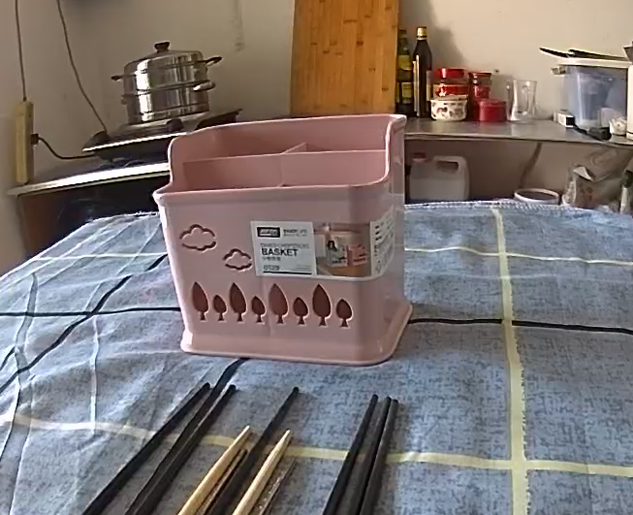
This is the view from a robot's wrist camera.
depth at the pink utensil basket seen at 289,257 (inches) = 13.7
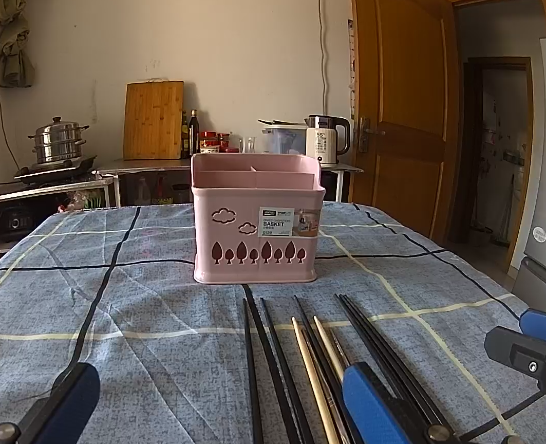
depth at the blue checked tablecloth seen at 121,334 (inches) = 9.2
